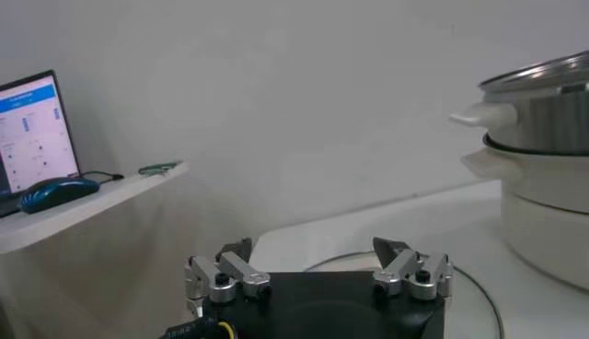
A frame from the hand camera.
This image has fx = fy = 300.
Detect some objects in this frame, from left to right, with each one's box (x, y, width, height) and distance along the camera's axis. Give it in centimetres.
1. black laptop: [0, 70, 79, 146]; 64.8 cm
2. teal computer mouse: [18, 177, 82, 37]; 42.3 cm
3. white electric steamer pot: [450, 52, 139, 237]; 29.0 cm

